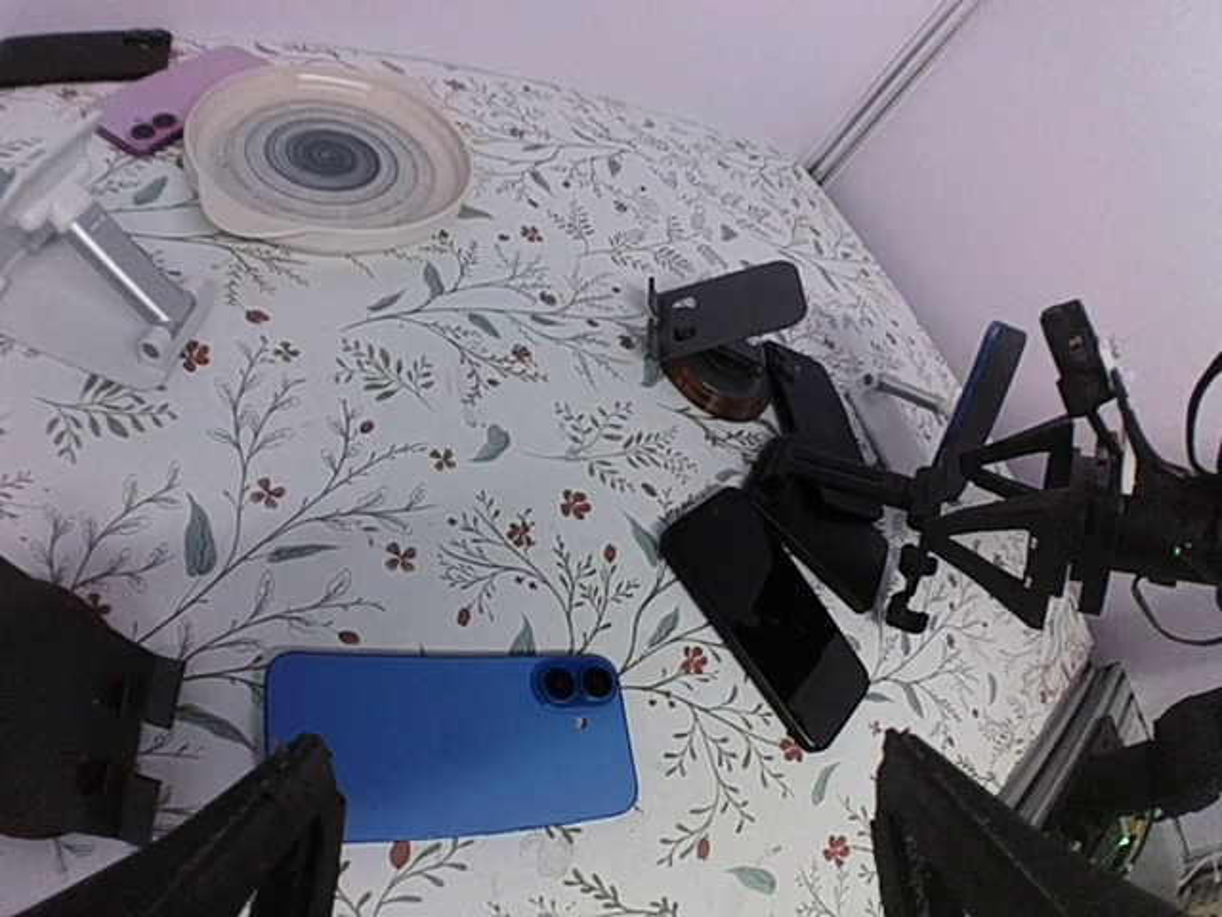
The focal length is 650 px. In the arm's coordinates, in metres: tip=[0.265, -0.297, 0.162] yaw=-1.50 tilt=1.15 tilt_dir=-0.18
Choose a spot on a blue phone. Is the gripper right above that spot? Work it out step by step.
Blue phone: at (451, 746)
Where the gripper would land: (401, 816)
Offset right in the image: about 0.016 m
Offset up in the image: about 0.029 m
Image right, in the arm's axes = (cos(yaw), sin(yaw)) = (cos(-1.50), sin(-1.50)) = (0.071, -0.997)
Image up, in the arm's axes = (-sin(yaw), cos(yaw)) = (0.997, 0.071)
Move = offset right * image right + offset up * image up = 0.016 * (0.071, -0.997) + 0.029 * (0.997, 0.071) = (0.030, -0.014) m
New position = tip + move = (0.265, -0.297) + (0.030, -0.014) = (0.295, -0.311) m
Distance to move = sqrt(0.030^2 + (-0.014)^2) = 0.033 m
Lined up (within 0.02 m)? 0.033 >= 0.02, so no
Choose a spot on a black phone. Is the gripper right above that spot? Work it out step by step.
Black phone: at (722, 553)
Where the gripper would land: (401, 816)
Offset right in the image: about 0.148 m
Offset up in the image: about 0.143 m
Image right, in the arm's axes = (cos(yaw), sin(yaw)) = (cos(-1.50), sin(-1.50)) = (0.071, -0.997)
Image up, in the arm's axes = (-sin(yaw), cos(yaw)) = (0.997, 0.071)
Move = offset right * image right + offset up * image up = 0.148 * (0.071, -0.997) + 0.143 * (0.997, 0.071) = (0.153, -0.137) m
New position = tip + move = (0.265, -0.297) + (0.153, -0.137) = (0.418, -0.434) m
Distance to move = sqrt(0.153^2 + (-0.137)^2) = 0.205 m
Lined up (within 0.02 m)? 0.205 >= 0.02, so no
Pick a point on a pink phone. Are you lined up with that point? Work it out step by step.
Pink phone: at (146, 113)
Where the gripper would land: (401, 816)
Offset right in the image: about -0.247 m
Offset up in the image: about 0.332 m
Image right, in the arm's axes = (cos(yaw), sin(yaw)) = (cos(-1.50), sin(-1.50)) = (0.071, -0.997)
Image up, in the arm's axes = (-sin(yaw), cos(yaw)) = (0.997, 0.071)
Move = offset right * image right + offset up * image up = -0.247 * (0.071, -0.997) + 0.332 * (0.997, 0.071) = (0.313, 0.270) m
New position = tip + move = (0.265, -0.297) + (0.313, 0.270) = (0.578, -0.027) m
Distance to move = sqrt(0.313^2 + 0.270^2) = 0.413 m
Lined up (within 0.02 m)? 0.413 >= 0.02, so no
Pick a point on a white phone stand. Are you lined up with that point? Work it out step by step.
White phone stand: at (121, 329)
Where the gripper would land: (401, 816)
Offset right in the image: about -0.169 m
Offset up in the image: about 0.171 m
Image right, in the arm's axes = (cos(yaw), sin(yaw)) = (cos(-1.50), sin(-1.50)) = (0.071, -0.997)
Image up, in the arm's axes = (-sin(yaw), cos(yaw)) = (0.997, 0.071)
Move = offset right * image right + offset up * image up = -0.169 * (0.071, -0.997) + 0.171 * (0.997, 0.071) = (0.158, 0.181) m
New position = tip + move = (0.265, -0.297) + (0.158, 0.181) = (0.423, -0.116) m
Distance to move = sqrt(0.158^2 + 0.181^2) = 0.240 m
Lined up (within 0.02 m)? 0.240 >= 0.02, so no
